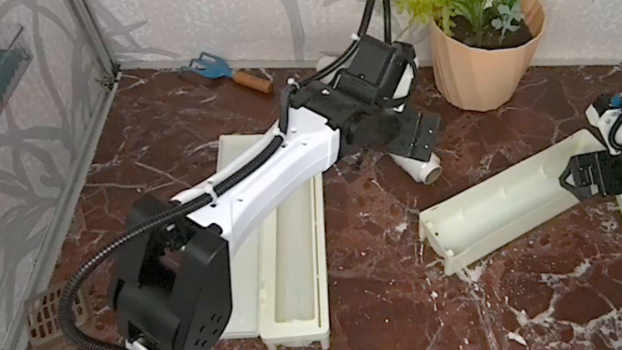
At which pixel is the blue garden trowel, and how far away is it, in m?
(204, 65), 1.238 m
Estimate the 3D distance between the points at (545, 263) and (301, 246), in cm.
38.2
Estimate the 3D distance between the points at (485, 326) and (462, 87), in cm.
41.3
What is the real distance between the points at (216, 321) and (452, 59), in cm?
64.6
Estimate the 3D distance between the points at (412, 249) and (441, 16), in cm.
38.2
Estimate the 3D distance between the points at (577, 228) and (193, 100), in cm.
73.5
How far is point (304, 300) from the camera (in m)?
0.845
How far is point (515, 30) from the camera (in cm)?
109.4
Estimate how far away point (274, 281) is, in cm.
86.1
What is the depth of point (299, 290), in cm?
85.9
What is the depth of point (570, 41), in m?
1.237
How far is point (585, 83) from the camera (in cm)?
120.9
